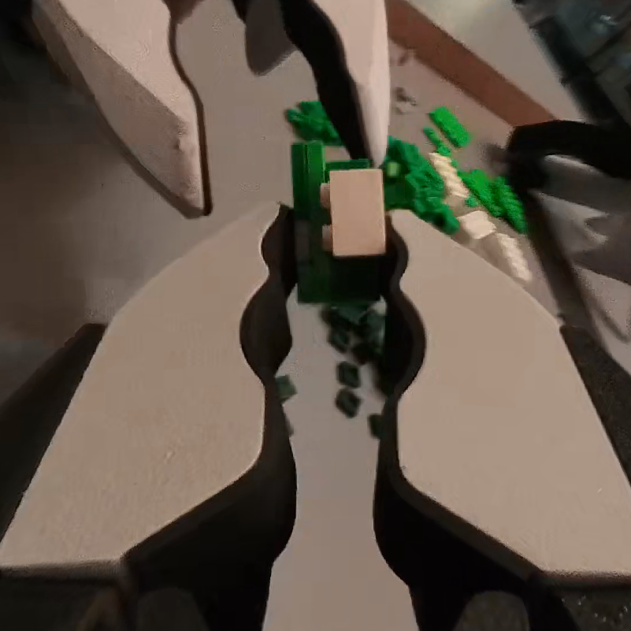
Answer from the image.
Tell me the distance between the camera and the surface at (x=383, y=244). (in cm) Leave out the unit.
Answer:
11.5
Nearer to camera: the surface at (x=447, y=230), or the surface at (x=485, y=554)?
Answer:
surface at (x=485, y=554)
Determine whether the surface at (x=480, y=610) is located at a distance greater than 3 cm from the camera. Reply YES or NO.
Answer:
YES
